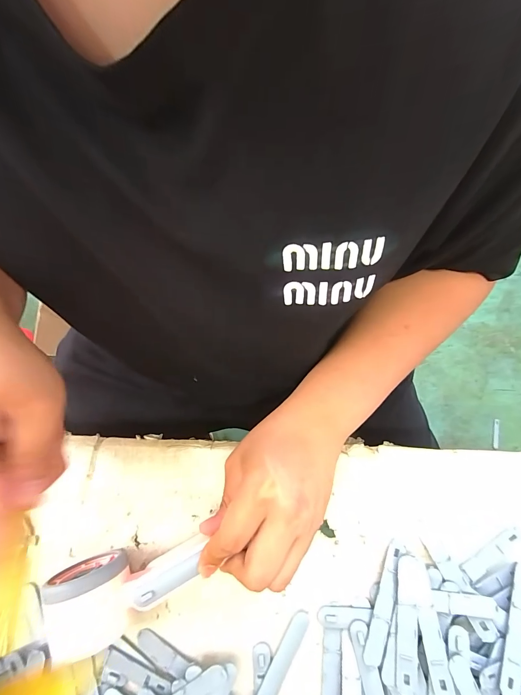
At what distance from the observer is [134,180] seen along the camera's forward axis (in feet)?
0.637

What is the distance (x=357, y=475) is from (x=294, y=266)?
0.638 ft

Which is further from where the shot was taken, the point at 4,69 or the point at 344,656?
the point at 344,656

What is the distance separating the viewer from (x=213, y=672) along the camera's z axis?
0.208m

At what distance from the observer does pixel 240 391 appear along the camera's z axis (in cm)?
34.0

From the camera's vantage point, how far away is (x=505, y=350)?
1021 mm

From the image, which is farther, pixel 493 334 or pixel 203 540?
pixel 493 334

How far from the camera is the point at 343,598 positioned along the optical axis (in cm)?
23.5

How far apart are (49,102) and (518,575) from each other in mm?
445

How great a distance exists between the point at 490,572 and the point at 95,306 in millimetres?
401

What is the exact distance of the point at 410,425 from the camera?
17.80 inches

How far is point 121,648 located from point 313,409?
0.255 meters

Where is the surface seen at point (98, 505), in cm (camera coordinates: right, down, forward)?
(-14.9, 15.0, 27.4)

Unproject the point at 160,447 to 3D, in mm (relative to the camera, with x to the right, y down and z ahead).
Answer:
(-95, 101, 291)

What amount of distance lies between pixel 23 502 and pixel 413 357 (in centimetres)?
31.9

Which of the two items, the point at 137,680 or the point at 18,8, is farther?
the point at 137,680

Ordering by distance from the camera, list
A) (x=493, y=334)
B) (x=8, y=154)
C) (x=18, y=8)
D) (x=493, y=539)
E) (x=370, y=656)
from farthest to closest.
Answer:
(x=493, y=334) → (x=493, y=539) → (x=370, y=656) → (x=8, y=154) → (x=18, y=8)

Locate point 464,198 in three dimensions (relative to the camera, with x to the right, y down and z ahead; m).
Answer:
(0.140, -0.098, 0.218)

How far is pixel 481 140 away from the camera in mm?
172

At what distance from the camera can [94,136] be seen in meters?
0.183

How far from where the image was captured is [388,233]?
0.194 m

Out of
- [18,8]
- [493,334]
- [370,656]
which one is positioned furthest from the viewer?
[493,334]

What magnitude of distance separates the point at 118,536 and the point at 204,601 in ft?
0.313
